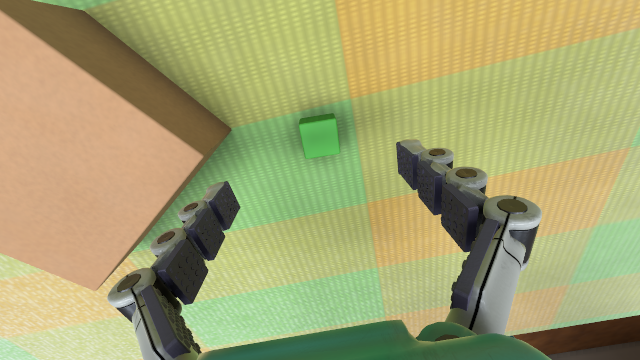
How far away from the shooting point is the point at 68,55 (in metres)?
0.150

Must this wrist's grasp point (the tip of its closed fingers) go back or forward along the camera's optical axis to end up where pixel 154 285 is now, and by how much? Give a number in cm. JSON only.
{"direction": "back", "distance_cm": 6.2}

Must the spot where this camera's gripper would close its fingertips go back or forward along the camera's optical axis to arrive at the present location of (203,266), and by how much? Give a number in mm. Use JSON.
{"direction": "back", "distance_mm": 40}

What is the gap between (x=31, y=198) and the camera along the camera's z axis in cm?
19.4

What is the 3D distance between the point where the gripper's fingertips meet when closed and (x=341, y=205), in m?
0.159

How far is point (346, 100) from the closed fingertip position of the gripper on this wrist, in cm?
12.5

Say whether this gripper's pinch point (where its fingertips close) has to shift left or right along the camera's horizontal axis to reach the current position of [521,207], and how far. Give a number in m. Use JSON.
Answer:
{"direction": "right", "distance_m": 0.068}

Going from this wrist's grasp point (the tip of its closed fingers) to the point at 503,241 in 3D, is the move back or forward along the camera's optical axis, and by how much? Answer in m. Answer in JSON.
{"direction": "back", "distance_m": 0.083}

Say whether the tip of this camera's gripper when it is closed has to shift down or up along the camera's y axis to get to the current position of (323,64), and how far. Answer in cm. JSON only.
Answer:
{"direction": "up", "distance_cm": 11.1}

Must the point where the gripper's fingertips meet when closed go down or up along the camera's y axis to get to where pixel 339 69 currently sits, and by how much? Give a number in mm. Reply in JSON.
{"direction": "up", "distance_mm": 107}

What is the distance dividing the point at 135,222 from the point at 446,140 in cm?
32.9

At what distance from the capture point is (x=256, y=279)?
36.3 cm

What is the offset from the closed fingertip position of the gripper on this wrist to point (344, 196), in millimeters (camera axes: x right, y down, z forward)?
(36, 22, 146)

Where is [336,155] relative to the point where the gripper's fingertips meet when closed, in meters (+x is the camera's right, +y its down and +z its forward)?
(0.023, -0.028, 0.118)

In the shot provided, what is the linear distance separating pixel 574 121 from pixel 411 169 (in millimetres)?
278

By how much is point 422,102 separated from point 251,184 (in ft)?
0.704

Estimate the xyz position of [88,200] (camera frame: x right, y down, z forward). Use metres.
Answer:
(-0.198, 0.018, 0.197)

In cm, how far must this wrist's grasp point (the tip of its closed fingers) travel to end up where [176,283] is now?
8.9

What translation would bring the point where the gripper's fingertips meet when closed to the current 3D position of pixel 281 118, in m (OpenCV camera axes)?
(-0.037, -0.065, 0.096)

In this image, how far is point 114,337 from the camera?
42.2cm
